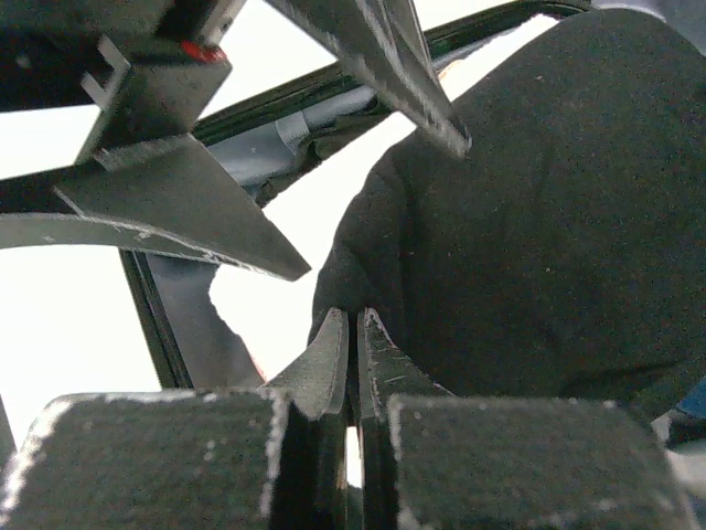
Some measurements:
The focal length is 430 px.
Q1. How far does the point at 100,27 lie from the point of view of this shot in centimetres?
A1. 11.3 centimeters or so.

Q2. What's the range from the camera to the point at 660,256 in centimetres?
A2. Close to 21.8 centimeters.

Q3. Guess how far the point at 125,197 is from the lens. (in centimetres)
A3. Roughly 14.9 centimeters from the viewpoint.

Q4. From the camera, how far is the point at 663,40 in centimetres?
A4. It's roughly 21.5 centimeters from the lens.

